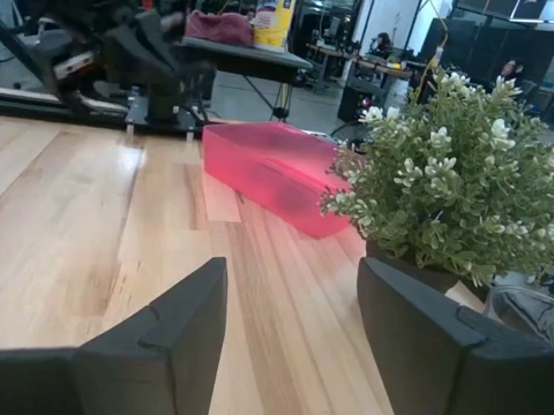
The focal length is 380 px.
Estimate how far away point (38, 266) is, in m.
0.327
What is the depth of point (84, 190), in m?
0.462
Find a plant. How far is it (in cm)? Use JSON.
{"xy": [465, 196], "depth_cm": 23.3}
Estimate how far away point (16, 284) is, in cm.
30.4
